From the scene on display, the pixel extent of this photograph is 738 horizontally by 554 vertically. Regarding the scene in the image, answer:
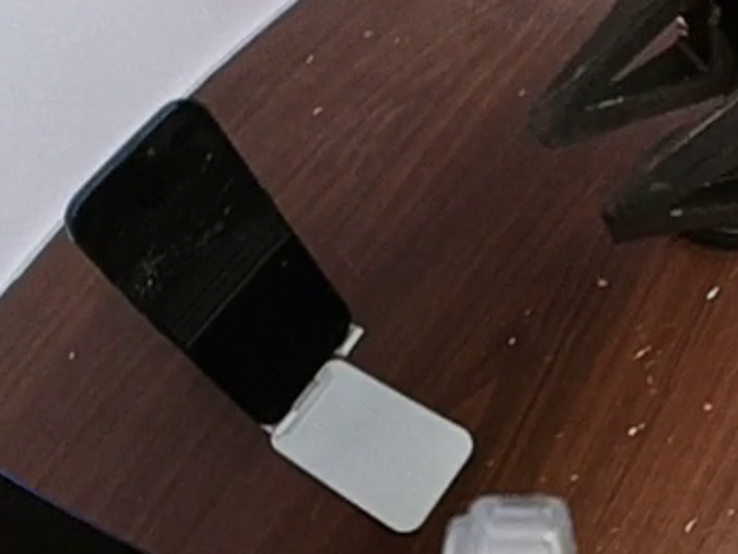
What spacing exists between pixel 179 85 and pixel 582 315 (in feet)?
1.619

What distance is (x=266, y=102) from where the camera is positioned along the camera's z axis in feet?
2.088

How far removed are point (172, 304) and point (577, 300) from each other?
9.58 inches

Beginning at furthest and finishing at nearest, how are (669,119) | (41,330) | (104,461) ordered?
(41,330)
(669,119)
(104,461)

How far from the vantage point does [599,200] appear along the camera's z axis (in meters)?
0.456

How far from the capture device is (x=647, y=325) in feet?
1.280

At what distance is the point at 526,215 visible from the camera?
46.6cm

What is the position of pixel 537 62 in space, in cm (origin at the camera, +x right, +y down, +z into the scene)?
(13.4, -18.0, 56.5)

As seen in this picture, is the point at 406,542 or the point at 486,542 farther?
the point at 406,542

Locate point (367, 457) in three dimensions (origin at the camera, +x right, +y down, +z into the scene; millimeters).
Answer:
(-2, 99, 385)

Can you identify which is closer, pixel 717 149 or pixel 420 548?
pixel 717 149

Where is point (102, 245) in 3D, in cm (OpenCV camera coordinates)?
(-9.9, -1.4, 25.5)

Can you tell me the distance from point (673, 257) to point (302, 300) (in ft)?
0.772

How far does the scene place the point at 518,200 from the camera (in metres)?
0.476

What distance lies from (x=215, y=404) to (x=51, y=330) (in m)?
0.191

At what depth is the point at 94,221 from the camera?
251 mm

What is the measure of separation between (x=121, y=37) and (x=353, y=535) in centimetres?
51.0

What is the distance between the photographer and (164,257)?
0.274 metres

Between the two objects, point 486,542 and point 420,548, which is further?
point 420,548

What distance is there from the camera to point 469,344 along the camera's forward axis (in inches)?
16.42

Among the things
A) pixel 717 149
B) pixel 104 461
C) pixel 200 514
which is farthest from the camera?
pixel 104 461

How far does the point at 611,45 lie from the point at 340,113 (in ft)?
1.417

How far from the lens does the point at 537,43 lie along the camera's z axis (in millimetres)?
583
